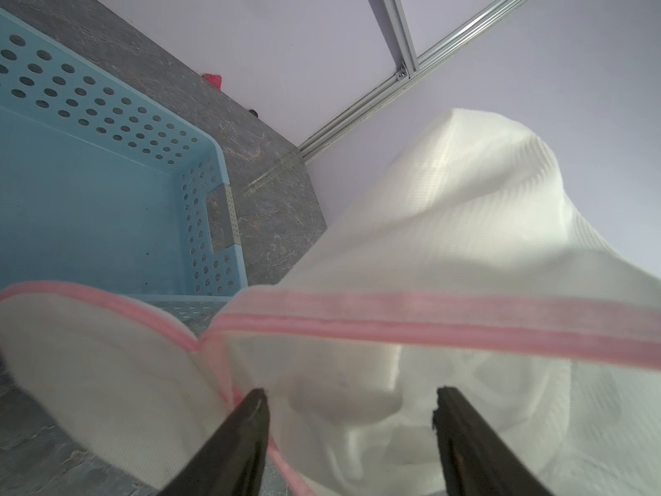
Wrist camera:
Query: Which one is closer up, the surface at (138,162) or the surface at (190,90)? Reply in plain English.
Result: The surface at (138,162), it seems.
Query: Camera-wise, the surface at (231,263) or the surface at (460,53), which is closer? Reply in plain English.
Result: the surface at (231,263)
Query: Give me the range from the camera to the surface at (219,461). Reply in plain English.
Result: 0.066 m.
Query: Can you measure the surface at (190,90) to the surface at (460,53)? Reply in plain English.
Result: It comes to 0.649 m.
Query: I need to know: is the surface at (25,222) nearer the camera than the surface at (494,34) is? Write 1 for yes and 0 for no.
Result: 1
